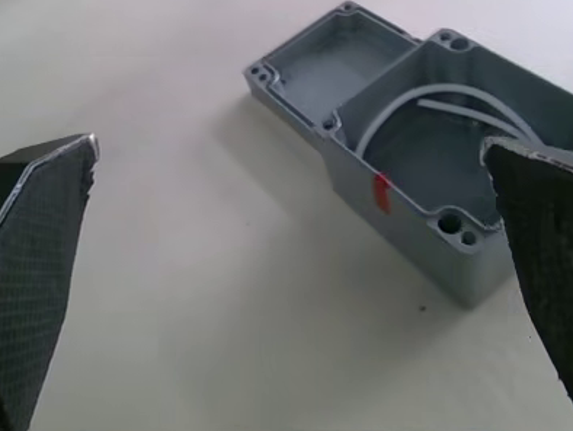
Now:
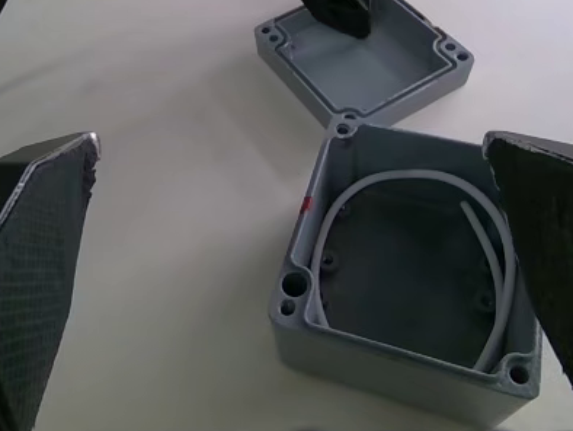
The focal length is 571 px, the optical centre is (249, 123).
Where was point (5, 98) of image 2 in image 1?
hidden
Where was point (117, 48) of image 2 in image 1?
[118, 113]
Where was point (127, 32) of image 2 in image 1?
[126, 96]
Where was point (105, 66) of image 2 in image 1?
[108, 132]
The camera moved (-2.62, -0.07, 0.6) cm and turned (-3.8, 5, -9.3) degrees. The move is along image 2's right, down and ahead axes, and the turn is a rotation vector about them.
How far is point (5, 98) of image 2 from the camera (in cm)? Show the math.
Match in image 1: hidden, so can't triangulate
Estimated depth ≈ 28.9 cm
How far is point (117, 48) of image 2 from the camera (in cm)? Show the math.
Match in image 1: (118, 113)
Lens distortion: small
With the camera's turn undone = (118, 113) rotated by (3.8, -5, 9.3) degrees = (70, 49)
Disparity in x = 70 - 117 = -47 px
Pixels from centre = 70 - 249 = -179 px
Depth = (focal length × move right - pixels from centre × move ahead) / disparity = (571 × (-2.62) - (-179) × 0.6) / (-47) = (-1496.02 - (-107.4)) / (-47) = -1388.62 / (-47) = 29.5 cm
